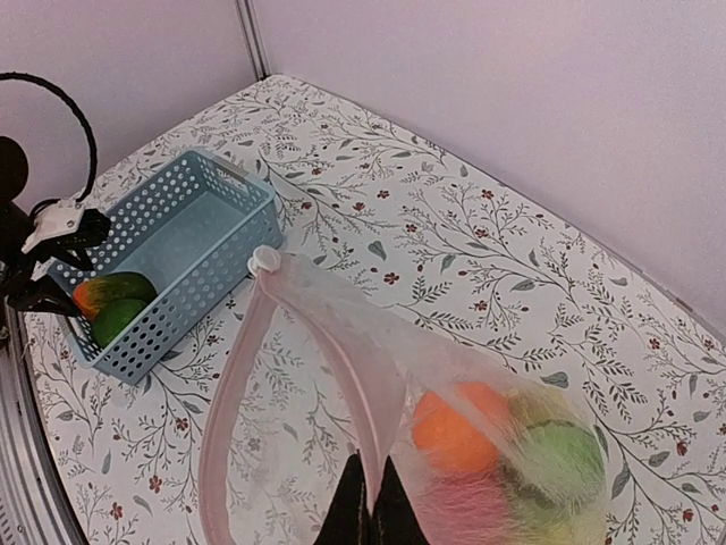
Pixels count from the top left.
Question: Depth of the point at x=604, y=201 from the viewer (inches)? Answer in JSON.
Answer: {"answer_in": 17}

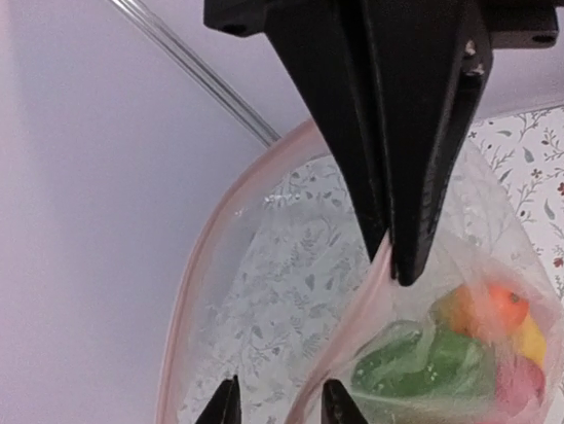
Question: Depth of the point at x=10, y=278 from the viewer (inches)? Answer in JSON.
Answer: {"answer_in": 16}

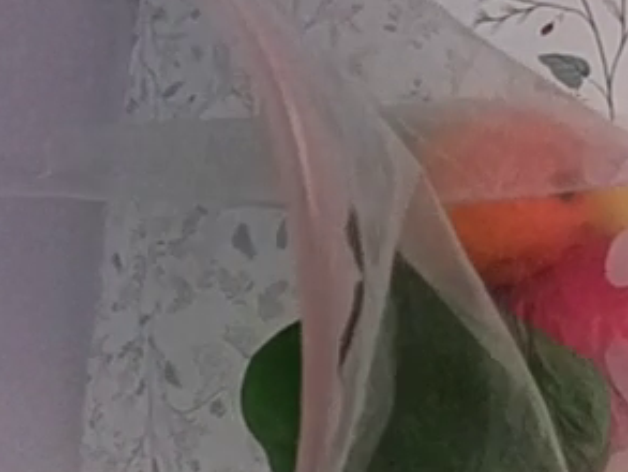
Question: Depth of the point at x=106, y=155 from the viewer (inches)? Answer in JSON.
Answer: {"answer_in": 27}

